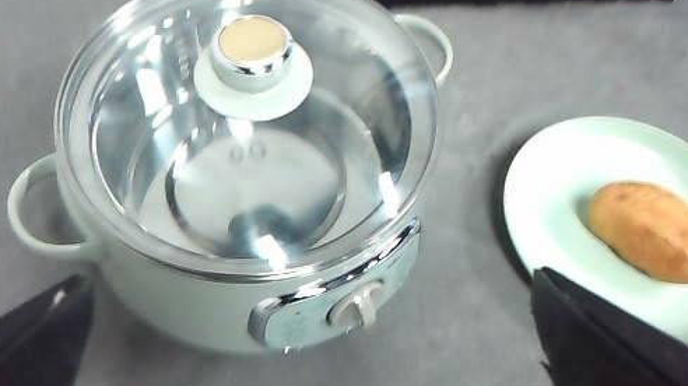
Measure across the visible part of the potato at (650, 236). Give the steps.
Real size: about 6.2 cm
Edge pixels: (633, 265), (676, 194)
Size in the image = sqrt((676 - 633)^2 + (265 - 194)^2) = 83 px
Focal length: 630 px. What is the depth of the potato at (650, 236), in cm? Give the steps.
Distance = focal length * real size / size in the image = 630 * 6.2 / 83 = 47.1 cm
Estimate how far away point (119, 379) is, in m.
0.436
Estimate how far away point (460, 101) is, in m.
0.598
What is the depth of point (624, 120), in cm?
56.3
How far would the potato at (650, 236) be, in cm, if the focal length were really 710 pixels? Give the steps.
Distance = focal length * real size / size in the image = 710 * 6.2 / 83 = 53.0 cm
